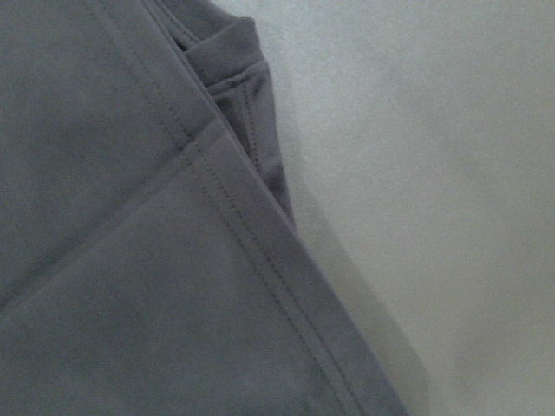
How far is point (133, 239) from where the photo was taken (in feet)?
0.526

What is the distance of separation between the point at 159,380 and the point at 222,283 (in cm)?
4.5

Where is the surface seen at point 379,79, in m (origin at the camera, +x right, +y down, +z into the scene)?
(0.040, -0.051, 0.159)

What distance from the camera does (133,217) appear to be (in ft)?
0.527

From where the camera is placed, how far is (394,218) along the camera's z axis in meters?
0.156

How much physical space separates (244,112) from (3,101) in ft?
0.338

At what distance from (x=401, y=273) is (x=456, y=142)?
0.055 metres

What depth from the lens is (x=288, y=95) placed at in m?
0.161

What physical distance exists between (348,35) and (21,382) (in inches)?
7.56

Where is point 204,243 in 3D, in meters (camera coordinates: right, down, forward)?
(-0.029, 0.015, 0.158)

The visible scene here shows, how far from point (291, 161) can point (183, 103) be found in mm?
49

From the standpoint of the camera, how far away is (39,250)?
0.535 ft

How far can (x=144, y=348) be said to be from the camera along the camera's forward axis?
0.517 ft

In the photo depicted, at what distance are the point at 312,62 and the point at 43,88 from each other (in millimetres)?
112

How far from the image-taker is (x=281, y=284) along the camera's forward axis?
0.155m

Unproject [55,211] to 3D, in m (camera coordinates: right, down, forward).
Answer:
(-0.091, 0.002, 0.163)

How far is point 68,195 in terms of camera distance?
163mm

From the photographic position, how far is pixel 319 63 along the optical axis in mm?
161
